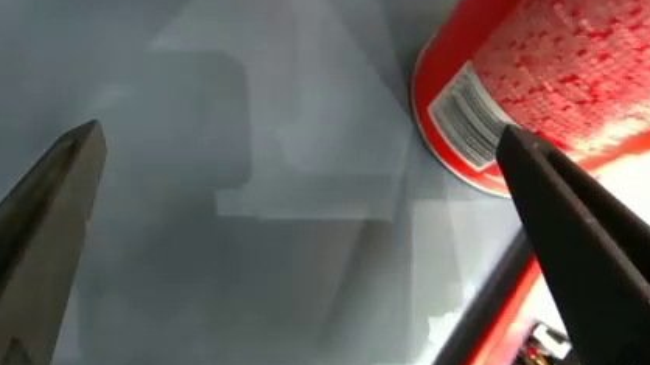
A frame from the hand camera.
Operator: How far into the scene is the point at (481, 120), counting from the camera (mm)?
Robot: Depth: 134 mm.
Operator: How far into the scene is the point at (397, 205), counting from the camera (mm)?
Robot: Depth: 158 mm.
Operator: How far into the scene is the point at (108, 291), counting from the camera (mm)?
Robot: Depth: 144 mm.
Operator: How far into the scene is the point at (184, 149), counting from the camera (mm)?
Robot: Depth: 156 mm.
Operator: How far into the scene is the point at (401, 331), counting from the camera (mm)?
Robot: Depth: 151 mm.
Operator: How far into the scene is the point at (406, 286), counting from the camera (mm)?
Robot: Depth: 153 mm.
